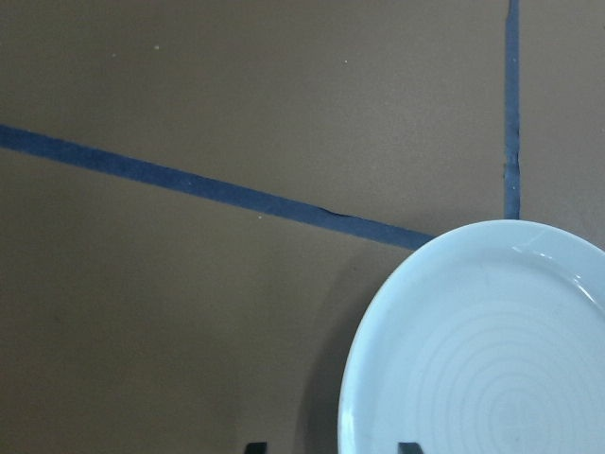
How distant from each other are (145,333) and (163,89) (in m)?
0.112

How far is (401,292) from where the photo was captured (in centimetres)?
19.1

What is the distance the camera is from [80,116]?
19.4cm

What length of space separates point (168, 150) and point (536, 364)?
0.200m

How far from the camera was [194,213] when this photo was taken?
194 millimetres

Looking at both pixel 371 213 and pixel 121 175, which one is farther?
pixel 371 213

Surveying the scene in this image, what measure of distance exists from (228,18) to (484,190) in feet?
0.533

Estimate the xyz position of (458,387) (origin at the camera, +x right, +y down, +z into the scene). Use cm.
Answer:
(7.0, 7.1, 19.7)

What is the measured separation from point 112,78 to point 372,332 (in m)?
0.163

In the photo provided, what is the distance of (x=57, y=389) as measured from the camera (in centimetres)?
16.3

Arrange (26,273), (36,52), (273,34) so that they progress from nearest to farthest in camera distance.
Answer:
(26,273), (36,52), (273,34)

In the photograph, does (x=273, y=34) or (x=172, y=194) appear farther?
(x=273, y=34)

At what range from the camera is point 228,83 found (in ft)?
0.709

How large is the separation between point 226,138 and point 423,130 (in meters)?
0.107

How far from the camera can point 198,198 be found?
0.196 m

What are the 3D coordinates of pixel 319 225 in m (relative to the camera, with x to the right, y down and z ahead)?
(0.008, -0.002, 0.207)

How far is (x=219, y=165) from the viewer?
8.01 inches

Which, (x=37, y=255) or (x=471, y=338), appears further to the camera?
(x=471, y=338)

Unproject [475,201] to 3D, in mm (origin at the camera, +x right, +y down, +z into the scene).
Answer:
(92, -15, 234)

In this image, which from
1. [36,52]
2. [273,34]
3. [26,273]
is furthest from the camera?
[273,34]

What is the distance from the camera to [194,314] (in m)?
0.183

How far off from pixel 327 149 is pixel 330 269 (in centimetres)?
6.1

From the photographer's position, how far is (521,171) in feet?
0.812
